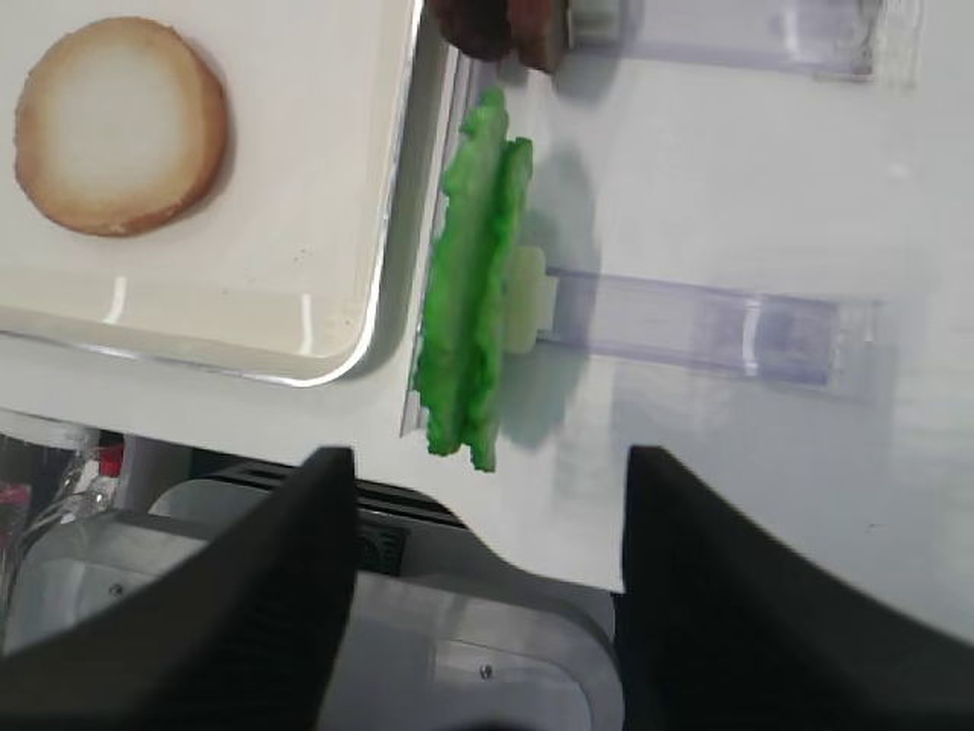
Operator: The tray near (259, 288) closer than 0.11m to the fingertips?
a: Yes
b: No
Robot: b
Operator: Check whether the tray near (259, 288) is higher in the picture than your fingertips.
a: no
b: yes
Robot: b
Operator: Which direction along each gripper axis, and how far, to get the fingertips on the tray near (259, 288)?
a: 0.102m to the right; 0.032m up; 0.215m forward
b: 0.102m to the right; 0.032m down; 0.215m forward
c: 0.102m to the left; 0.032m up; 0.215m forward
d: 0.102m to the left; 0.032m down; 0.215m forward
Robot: d
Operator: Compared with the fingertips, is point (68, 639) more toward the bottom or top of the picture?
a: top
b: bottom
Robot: b
